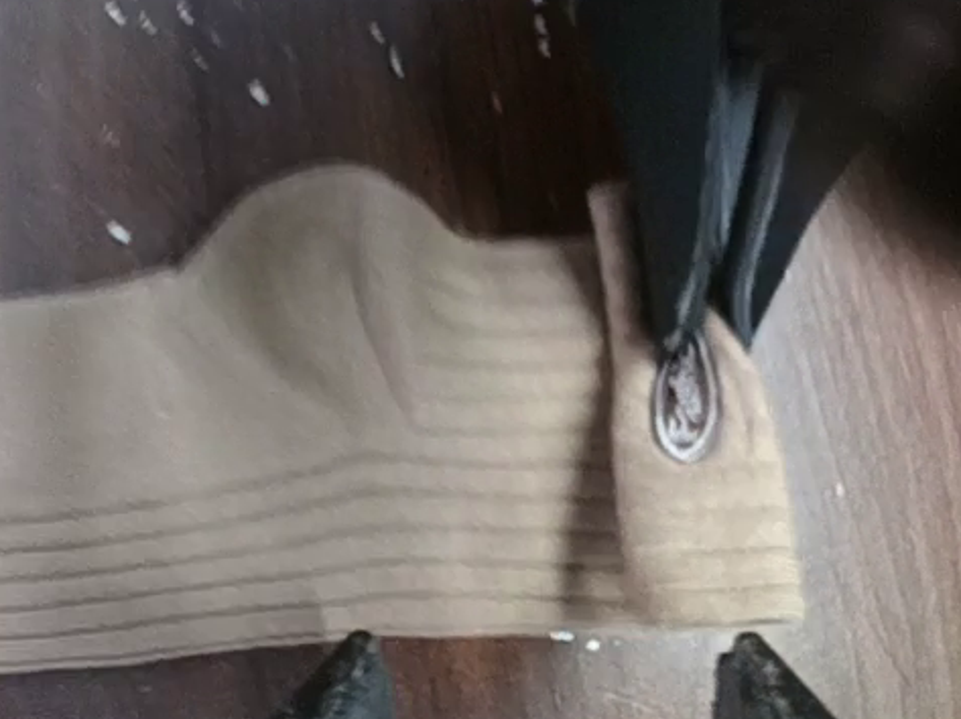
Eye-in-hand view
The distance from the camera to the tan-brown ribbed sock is 0.127 m.
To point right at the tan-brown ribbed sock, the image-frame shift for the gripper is up.
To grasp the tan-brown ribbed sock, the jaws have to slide left.
